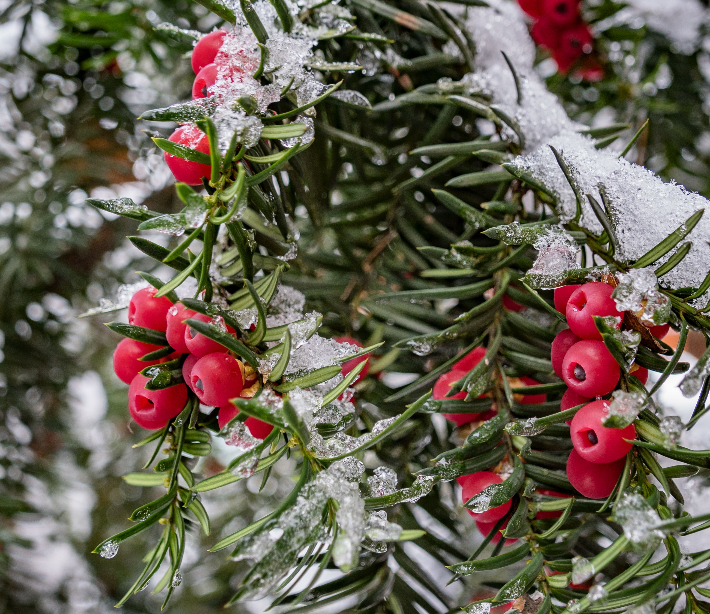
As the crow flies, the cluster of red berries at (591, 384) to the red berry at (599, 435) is 0.009 m.
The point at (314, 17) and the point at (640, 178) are 0.078 m apart.
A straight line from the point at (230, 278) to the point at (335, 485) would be 0.048 m long.
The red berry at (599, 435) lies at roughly 0.113 m from the camera.
